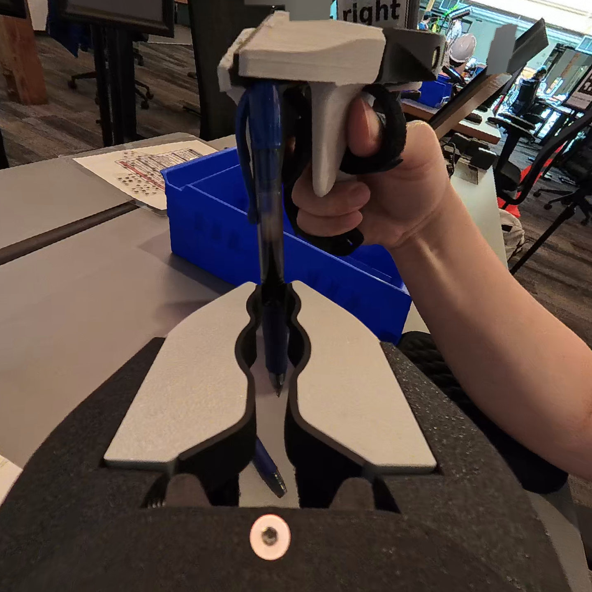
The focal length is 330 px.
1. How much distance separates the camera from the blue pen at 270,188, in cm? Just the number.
11.5
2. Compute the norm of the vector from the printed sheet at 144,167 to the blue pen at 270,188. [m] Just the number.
0.542
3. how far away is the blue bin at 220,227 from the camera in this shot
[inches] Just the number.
13.6
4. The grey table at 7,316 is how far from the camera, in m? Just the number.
0.273
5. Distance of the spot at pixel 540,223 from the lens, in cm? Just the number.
336.4
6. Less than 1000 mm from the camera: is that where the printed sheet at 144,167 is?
yes
